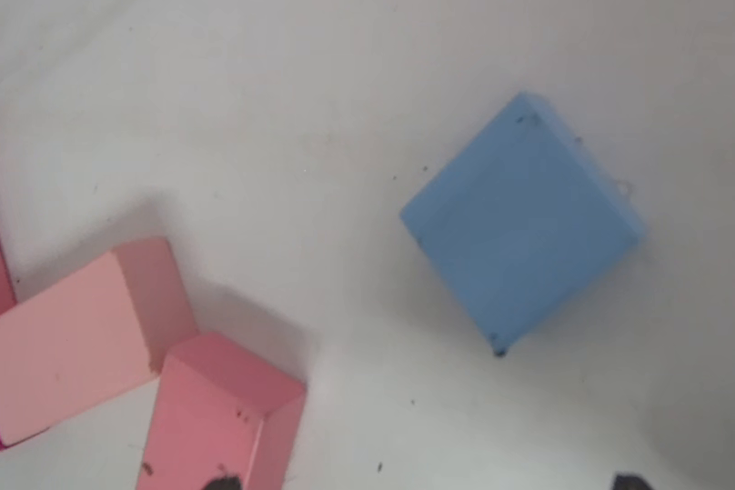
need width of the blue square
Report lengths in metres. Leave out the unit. 0.032
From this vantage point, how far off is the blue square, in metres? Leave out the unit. 0.101
